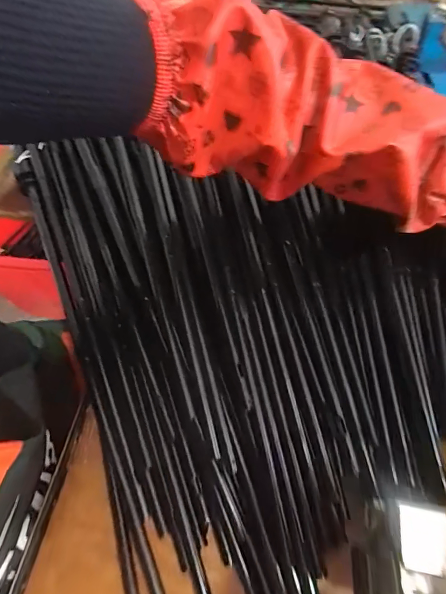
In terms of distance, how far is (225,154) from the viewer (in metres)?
0.23

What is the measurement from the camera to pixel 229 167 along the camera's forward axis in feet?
0.80

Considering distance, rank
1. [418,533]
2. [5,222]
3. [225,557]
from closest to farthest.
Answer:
[418,533], [225,557], [5,222]

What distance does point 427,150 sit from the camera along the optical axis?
22.0 centimetres

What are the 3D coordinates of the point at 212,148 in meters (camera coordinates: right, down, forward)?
(-0.007, -0.105, 0.233)

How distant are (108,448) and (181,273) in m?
0.15

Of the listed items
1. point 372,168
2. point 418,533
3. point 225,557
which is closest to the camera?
point 418,533

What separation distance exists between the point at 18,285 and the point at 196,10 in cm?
74.4

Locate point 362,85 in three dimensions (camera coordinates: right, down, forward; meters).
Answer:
(0.097, -0.148, 0.220)

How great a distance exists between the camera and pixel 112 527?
0.970ft

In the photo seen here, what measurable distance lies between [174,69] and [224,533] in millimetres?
297

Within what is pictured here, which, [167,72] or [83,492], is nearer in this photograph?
[167,72]

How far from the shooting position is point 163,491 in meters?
0.29

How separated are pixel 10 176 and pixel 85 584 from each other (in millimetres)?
402

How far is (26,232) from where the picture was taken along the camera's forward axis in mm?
1020

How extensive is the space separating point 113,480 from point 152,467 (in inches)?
1.20

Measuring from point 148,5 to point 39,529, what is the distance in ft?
1.18

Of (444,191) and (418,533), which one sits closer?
(418,533)

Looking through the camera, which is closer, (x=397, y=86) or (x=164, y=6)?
(x=164, y=6)

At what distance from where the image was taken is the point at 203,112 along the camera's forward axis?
19.2 cm

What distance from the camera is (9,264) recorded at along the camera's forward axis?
2.535ft

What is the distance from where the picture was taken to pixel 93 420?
0.33 meters

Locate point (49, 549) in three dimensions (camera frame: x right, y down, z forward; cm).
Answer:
(-11.8, 16.6, 29.3)
